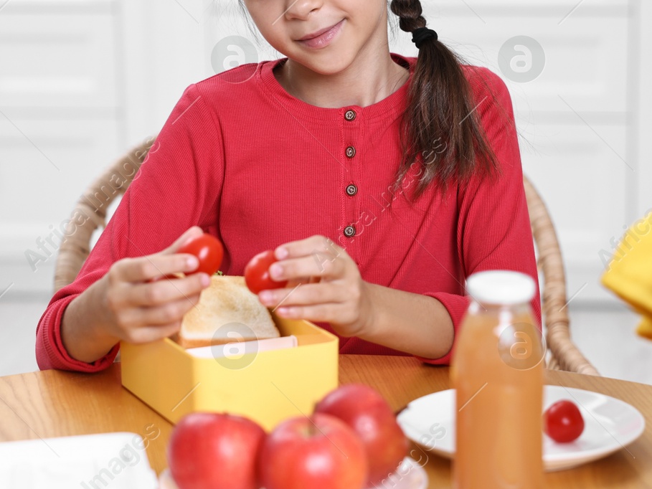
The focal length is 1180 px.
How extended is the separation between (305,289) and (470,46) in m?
1.85

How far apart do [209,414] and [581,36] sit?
208 centimetres

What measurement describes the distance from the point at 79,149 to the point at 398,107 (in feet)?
5.42

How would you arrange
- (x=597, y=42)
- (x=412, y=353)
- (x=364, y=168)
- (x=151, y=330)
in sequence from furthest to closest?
(x=597, y=42), (x=364, y=168), (x=412, y=353), (x=151, y=330)

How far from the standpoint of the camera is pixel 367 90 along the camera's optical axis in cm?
137

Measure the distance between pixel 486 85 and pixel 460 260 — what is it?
0.21 meters

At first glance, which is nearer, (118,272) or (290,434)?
(290,434)

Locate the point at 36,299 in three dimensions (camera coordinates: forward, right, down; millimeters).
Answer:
(3041, -735, 139)

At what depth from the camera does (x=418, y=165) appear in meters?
1.32

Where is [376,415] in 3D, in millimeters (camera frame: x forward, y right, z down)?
(787, 34, 114)

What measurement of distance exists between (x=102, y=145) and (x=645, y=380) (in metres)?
1.37

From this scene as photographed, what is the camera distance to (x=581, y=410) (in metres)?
0.93

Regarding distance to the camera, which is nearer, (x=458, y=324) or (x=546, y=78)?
(x=458, y=324)

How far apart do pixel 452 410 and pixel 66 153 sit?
6.84 ft

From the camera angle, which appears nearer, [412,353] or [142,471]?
[142,471]

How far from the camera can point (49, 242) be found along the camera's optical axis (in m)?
2.90

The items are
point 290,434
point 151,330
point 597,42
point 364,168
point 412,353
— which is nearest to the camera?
point 290,434

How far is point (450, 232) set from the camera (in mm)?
1340

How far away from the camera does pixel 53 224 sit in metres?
2.90

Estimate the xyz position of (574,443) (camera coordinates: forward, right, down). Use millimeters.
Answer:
(870, 184, 147)

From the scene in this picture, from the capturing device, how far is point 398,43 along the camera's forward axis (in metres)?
2.71

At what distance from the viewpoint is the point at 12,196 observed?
2892 millimetres

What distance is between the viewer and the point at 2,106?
9.25 feet
